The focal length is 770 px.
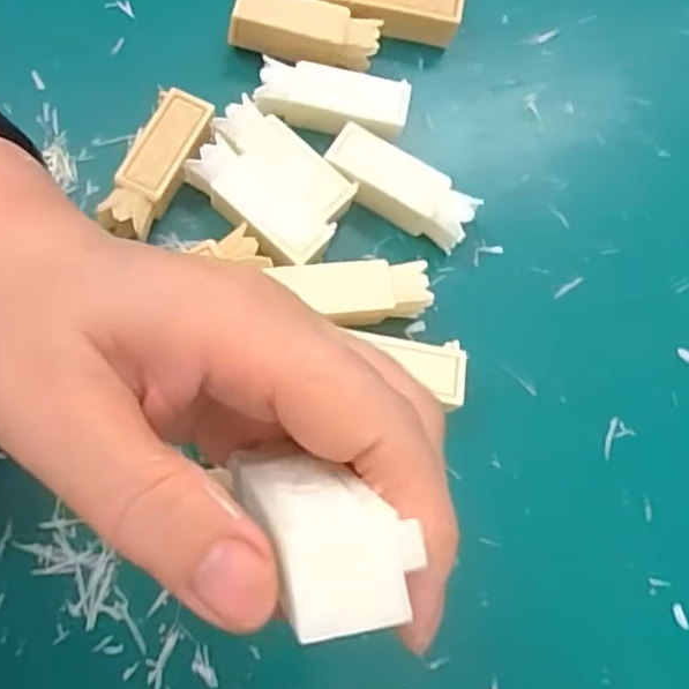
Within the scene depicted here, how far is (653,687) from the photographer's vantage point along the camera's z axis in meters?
0.284

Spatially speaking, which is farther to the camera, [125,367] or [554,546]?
[554,546]

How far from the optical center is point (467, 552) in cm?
28.5

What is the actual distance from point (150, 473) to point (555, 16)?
0.995 feet

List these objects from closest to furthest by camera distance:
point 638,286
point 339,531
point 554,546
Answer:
point 339,531
point 554,546
point 638,286

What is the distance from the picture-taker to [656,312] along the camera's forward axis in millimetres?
320

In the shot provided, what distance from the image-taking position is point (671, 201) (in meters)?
0.335

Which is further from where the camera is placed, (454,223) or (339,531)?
(454,223)

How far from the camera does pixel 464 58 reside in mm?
340

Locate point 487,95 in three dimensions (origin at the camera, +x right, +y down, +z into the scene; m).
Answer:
(0.060, -0.109, 0.338)

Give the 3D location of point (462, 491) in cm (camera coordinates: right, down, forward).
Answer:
(4.0, 5.1, 28.9)

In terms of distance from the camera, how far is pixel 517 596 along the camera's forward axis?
0.934ft

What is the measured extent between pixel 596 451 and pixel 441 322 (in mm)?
72

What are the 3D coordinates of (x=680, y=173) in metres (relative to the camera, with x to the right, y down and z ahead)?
(0.137, -0.072, 0.338)

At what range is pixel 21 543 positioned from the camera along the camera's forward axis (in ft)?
0.838

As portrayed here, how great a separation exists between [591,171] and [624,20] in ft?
0.259

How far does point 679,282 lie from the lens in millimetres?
325

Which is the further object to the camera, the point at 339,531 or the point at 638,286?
the point at 638,286

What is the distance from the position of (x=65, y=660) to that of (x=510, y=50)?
0.301 m

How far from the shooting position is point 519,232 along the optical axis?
0.321 m

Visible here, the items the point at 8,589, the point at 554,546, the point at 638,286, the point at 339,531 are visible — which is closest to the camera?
the point at 339,531

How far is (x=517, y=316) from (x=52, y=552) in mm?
192

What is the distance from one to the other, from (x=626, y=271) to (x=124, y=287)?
236mm
